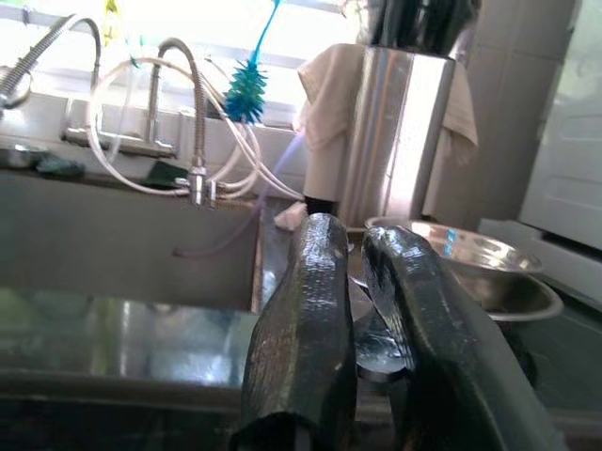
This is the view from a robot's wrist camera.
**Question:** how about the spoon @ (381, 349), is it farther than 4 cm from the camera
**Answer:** yes

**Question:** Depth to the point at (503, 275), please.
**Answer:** 26.9 cm

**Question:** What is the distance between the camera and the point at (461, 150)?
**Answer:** 58.6 cm

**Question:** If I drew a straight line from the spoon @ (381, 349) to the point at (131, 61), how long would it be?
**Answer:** 66.2 cm

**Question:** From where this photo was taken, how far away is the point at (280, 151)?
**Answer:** 67.5 cm

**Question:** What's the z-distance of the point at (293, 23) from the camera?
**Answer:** 67.2 cm

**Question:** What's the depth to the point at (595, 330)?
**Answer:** 32.1 cm

